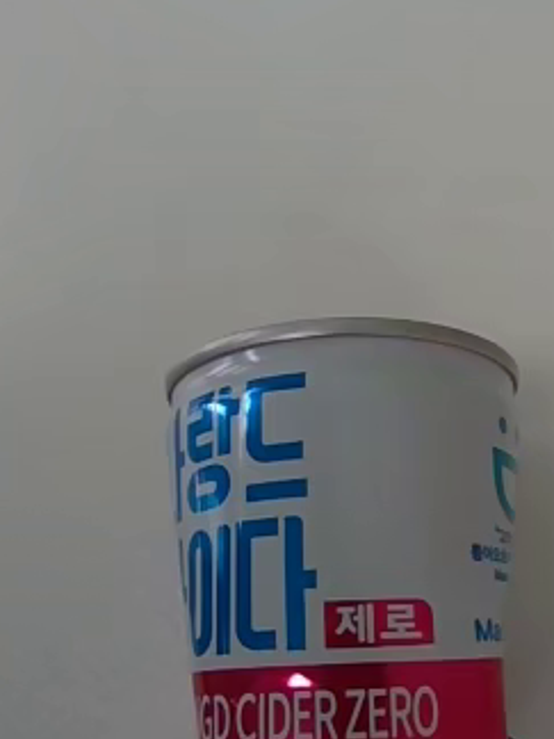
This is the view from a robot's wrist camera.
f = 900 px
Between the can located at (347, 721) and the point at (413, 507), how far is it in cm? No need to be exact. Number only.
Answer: 3
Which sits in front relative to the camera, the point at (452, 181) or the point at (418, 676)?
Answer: point at (418, 676)
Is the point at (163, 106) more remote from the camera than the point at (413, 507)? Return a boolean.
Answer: True
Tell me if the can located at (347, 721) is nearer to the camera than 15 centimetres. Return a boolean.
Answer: True
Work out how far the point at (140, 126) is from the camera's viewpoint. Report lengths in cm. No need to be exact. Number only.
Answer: 19
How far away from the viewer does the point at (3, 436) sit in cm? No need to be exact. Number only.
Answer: 18
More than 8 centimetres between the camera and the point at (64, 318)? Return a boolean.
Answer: True
